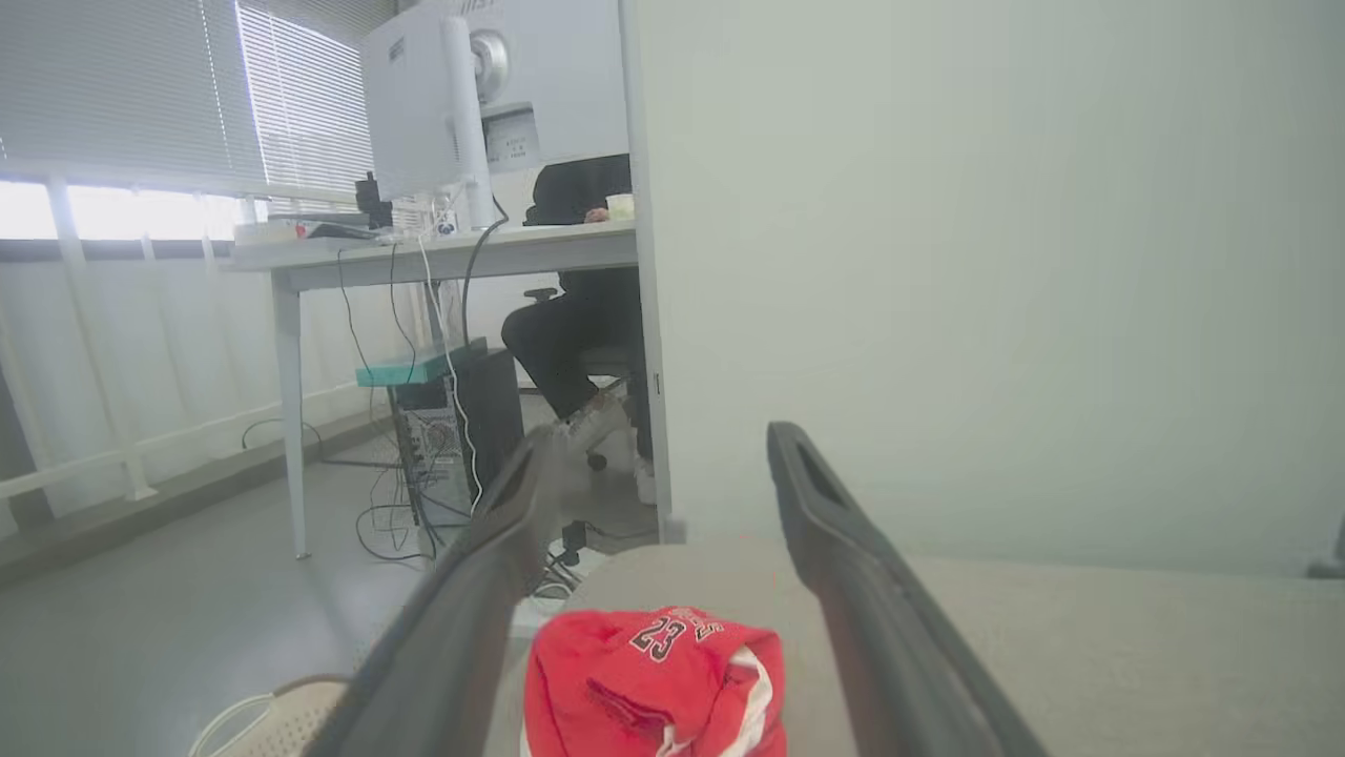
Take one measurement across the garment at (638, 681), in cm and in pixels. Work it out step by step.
Real size: about 18.9 cm
Opposite edges: (524, 681), (784, 681)
Size in the image = 784 - 524 = 260 px
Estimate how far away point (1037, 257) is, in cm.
69.0
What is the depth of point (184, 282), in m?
1.834
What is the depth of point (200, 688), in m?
0.965
